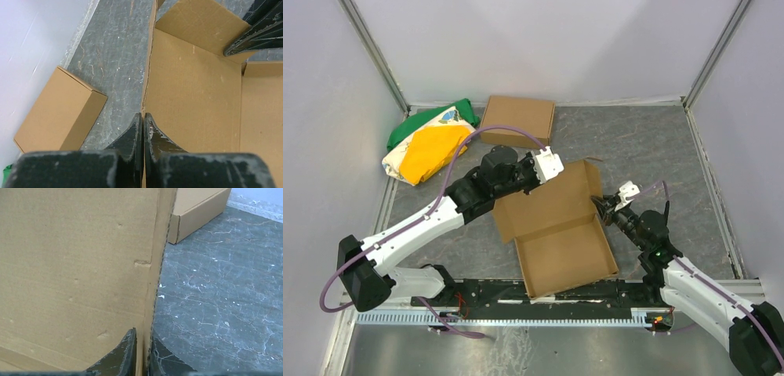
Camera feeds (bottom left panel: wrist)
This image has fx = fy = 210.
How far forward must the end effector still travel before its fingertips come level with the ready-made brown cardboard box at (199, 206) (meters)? approximately 0.338m
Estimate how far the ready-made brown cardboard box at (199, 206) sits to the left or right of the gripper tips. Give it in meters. 0.111m to the right
